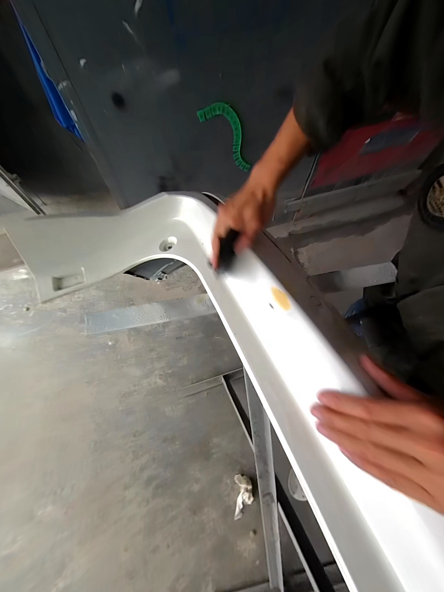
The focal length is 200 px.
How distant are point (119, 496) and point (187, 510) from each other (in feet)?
1.148

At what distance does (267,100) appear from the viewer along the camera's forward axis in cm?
101.6

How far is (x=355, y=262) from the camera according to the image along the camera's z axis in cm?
164.4

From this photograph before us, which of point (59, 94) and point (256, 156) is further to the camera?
point (256, 156)

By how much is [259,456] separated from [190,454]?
0.720m

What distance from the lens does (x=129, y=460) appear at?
3.385 feet

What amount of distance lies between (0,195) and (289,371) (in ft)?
8.796

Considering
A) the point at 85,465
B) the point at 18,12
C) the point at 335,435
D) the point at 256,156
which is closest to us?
the point at 335,435

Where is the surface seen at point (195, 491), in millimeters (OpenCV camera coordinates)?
(-136, 1004, 991)

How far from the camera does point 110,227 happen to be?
469mm

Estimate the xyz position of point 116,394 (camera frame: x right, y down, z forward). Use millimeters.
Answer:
(-654, 611, 1191)

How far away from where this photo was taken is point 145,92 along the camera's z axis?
0.829m

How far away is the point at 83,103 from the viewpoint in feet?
2.643

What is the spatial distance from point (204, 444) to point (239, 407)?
0.349 metres

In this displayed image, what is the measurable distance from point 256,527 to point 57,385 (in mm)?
1310

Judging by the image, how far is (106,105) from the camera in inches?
32.63

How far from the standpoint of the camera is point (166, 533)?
0.911 m

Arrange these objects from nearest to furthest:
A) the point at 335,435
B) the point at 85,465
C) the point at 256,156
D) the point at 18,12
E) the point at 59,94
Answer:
the point at 335,435 < the point at 18,12 < the point at 59,94 < the point at 85,465 < the point at 256,156

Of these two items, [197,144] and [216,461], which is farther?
[197,144]

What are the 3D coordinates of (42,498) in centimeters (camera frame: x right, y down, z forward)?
(-90.1, 101.3, 95.6)

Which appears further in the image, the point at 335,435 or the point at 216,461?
the point at 216,461

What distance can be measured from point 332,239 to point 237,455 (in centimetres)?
175.5

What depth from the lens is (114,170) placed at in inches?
43.03
